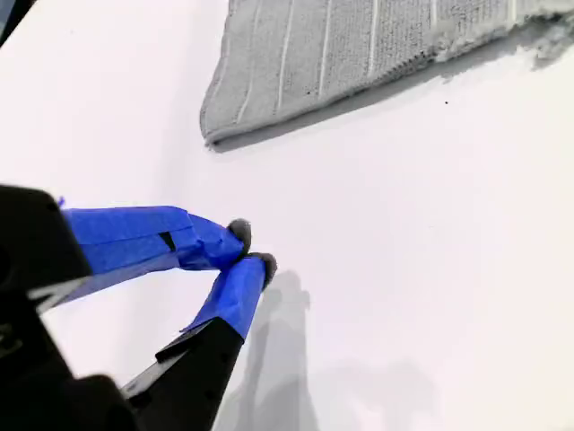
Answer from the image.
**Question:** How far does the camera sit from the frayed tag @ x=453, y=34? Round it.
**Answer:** I'd estimate 0.14m.

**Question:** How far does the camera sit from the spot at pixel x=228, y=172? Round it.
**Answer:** I'd estimate 0.21m.

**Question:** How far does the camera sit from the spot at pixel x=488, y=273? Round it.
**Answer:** I'd estimate 0.11m.

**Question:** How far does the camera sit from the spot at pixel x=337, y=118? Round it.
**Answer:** I'd estimate 0.17m.

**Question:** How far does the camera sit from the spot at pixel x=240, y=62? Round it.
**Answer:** I'd estimate 0.23m.

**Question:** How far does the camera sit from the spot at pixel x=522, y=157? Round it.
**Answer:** I'd estimate 0.12m.

